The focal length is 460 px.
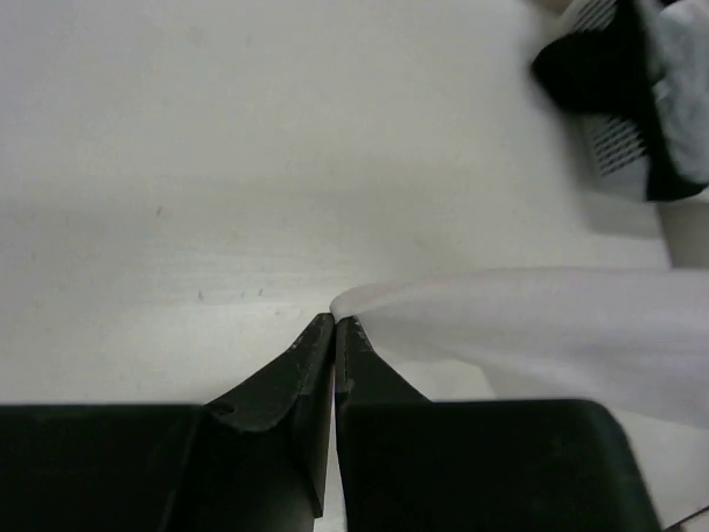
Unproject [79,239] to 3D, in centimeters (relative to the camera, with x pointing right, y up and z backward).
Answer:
(-17.2, 1.6, -28.2)

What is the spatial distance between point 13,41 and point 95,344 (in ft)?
0.668

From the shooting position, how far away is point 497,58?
0.570 metres

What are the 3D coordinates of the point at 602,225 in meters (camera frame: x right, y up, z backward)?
(0.327, 0.053, -0.601)

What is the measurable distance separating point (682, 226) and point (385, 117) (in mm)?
553

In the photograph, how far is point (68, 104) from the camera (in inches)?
11.75

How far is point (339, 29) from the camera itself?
444mm

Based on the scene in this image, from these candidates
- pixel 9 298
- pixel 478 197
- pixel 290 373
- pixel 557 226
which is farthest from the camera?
pixel 557 226

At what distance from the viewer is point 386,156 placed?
43.2 centimetres

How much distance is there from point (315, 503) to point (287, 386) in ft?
0.070

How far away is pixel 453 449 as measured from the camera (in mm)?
31

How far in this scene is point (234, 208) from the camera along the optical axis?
0.341 metres

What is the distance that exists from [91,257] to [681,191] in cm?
59.3

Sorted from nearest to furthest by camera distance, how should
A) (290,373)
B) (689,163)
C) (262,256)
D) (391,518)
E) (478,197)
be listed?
(391,518)
(290,373)
(262,256)
(478,197)
(689,163)

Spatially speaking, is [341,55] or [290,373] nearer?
[290,373]

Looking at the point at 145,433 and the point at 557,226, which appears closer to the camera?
the point at 145,433

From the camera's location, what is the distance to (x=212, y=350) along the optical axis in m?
0.306

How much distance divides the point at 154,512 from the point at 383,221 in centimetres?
38.9

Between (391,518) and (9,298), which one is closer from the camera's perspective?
(391,518)

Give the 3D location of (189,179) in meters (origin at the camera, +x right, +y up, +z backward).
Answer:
(-0.119, 0.063, -0.328)

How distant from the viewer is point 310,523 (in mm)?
71

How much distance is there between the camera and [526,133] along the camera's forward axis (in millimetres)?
562

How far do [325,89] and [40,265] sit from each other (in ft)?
0.891
